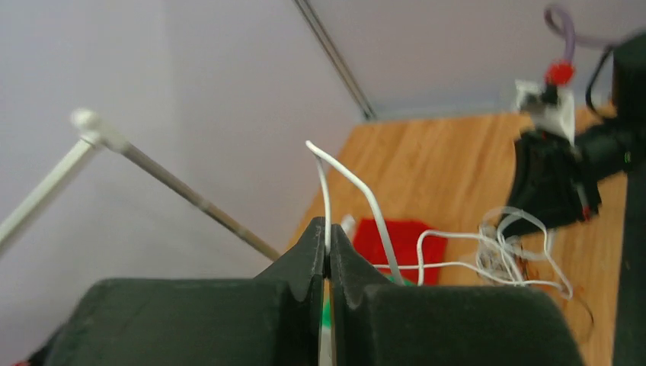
depth of the spot at (138, 264): 64.8 cm.
real distance the spot at (351, 141) to the spot at (138, 264): 68.0 cm.
depth difference (the spot at (351, 141) farther than the spot at (242, 137)): 25.5 cm.
closer one (the spot at (418, 69), the spot at (59, 141)): The spot at (59, 141).
the spot at (273, 116) distance from viewpoint: 86.6 cm.
the spot at (43, 162) depth (from camera): 53.3 cm.
